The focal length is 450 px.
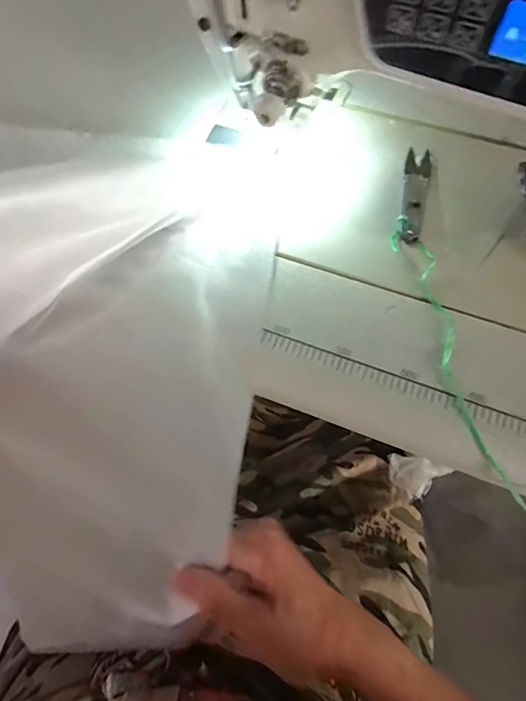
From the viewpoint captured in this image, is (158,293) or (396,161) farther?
(396,161)

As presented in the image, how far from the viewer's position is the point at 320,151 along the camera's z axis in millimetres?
402

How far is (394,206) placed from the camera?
0.376 meters

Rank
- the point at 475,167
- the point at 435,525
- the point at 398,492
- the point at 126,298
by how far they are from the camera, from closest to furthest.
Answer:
1. the point at 126,298
2. the point at 475,167
3. the point at 398,492
4. the point at 435,525

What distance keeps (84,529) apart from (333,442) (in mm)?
316

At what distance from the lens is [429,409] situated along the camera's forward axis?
0.319m

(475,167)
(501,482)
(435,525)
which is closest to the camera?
(501,482)

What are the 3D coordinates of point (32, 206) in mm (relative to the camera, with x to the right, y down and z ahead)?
(-153, -96, 301)

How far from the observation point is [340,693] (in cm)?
35.7

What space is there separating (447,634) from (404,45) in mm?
855

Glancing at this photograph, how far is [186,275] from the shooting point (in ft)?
1.143

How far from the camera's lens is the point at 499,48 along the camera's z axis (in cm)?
21.4

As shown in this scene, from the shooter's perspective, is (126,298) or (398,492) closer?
(126,298)

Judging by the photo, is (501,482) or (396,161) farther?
(396,161)

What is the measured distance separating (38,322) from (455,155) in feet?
1.229

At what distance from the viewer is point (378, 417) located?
32.5 cm

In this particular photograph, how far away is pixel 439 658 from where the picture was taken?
0.758 metres

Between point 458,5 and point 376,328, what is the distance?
7.74 inches

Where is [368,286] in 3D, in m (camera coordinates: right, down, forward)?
(0.083, -0.050, 0.355)

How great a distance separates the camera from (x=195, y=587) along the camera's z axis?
260 mm

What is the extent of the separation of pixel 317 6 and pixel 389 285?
191 mm

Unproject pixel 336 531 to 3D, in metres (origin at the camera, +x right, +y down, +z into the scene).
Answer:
(0.075, 0.184, 0.462)

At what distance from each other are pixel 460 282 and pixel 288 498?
0.275m
